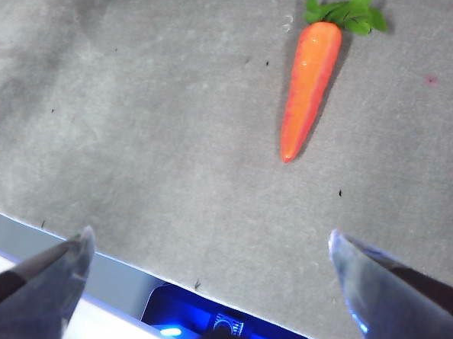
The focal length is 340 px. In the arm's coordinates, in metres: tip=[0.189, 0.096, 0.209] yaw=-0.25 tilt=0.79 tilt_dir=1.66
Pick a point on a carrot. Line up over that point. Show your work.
Carrot: at (319, 40)
Spot straight below the gripper: (283, 278)
Offset right in the image ≈ 0.052 m
Offset up in the image ≈ 0.212 m
Image right, in the arm's axes = (cos(yaw), sin(yaw)) = (cos(-0.25), sin(-0.25)) = (0.969, -0.247)
Image up, in the arm's axes = (-sin(yaw), cos(yaw)) = (0.247, 0.969)
Move = offset right × image right + offset up × image up = 0.052 × (0.969, -0.247) + 0.212 × (0.247, 0.969) = (0.103, 0.193) m
Target = tip + move = (0.189, 0.096) + (0.103, 0.193) = (0.292, 0.289) m
Length of the move = √(0.103² + 0.193²) = 0.219 m
Lined up before moving (within 0.02 m)? 0.219 ≥ 0.02, so no
